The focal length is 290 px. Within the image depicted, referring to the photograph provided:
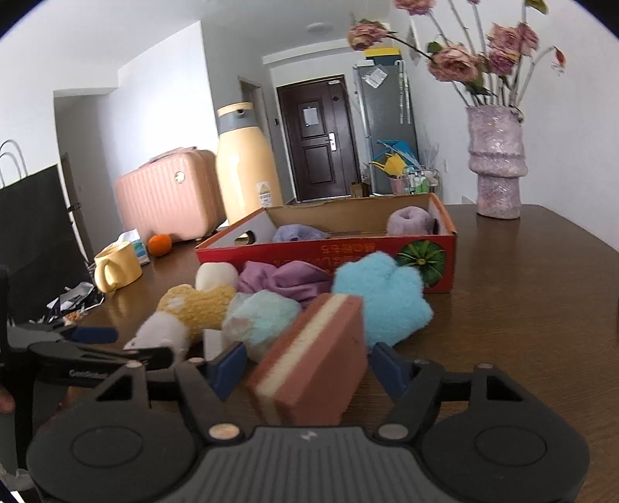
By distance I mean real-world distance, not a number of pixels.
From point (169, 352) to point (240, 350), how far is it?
11.9 cm

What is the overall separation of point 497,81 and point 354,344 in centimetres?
56.7

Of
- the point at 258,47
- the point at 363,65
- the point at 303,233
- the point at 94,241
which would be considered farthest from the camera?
the point at 94,241

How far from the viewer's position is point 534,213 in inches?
20.20

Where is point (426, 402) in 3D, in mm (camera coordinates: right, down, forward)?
(31, 33, 67)

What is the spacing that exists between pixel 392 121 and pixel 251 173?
2.708 m

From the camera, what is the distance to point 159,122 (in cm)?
255.3

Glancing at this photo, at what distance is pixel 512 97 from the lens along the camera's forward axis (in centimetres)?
37.3

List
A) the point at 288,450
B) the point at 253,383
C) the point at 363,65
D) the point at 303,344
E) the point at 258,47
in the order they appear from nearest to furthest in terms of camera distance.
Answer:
the point at 288,450 → the point at 253,383 → the point at 303,344 → the point at 363,65 → the point at 258,47

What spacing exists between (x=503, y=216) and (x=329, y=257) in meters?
0.436

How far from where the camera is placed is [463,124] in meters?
1.182

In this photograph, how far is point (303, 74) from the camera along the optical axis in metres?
3.938

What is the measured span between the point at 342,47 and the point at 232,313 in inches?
191.05

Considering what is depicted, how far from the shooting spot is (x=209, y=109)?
7.994 feet

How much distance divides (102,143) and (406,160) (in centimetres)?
377.1

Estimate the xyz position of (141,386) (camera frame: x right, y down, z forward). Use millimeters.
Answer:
(-50, 32, 70)

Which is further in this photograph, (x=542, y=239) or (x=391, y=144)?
(x=391, y=144)

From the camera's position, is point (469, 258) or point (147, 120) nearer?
point (469, 258)

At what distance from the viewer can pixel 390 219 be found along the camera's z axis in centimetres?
41.3

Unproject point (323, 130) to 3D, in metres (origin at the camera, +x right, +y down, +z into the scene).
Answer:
(0.213, -2.504, 4.371)

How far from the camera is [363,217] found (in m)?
0.508

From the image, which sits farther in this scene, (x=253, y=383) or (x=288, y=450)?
(x=253, y=383)

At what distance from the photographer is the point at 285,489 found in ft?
0.131
